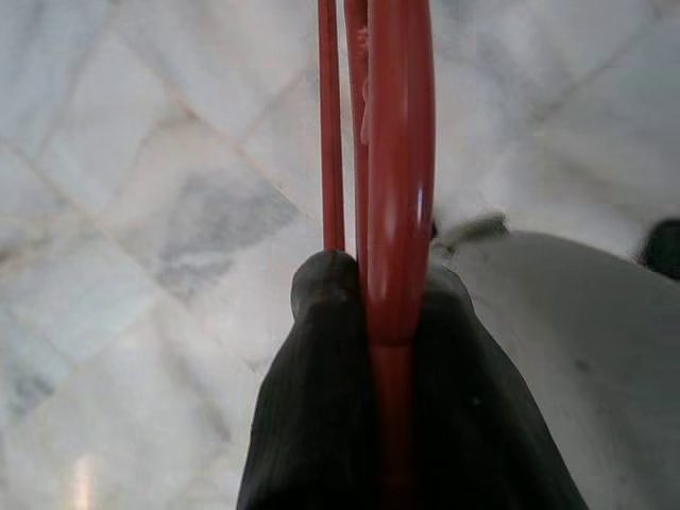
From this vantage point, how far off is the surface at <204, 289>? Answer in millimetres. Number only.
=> 665
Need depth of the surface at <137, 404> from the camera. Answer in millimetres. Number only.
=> 722
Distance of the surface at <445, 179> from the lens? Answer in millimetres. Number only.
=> 594
